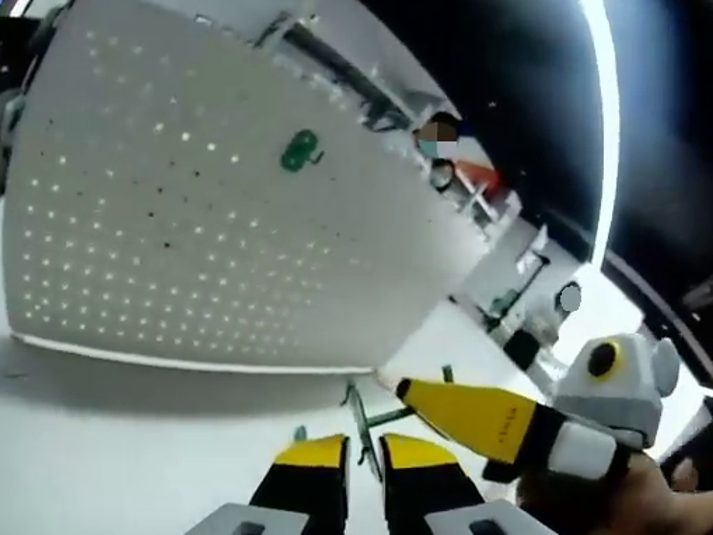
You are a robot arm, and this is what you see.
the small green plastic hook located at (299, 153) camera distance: 0.267 meters
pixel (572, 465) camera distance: 0.071 meters
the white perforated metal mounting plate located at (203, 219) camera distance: 0.256 meters
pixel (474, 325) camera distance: 1.861 meters
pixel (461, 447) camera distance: 0.568 meters
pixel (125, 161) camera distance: 0.181 meters
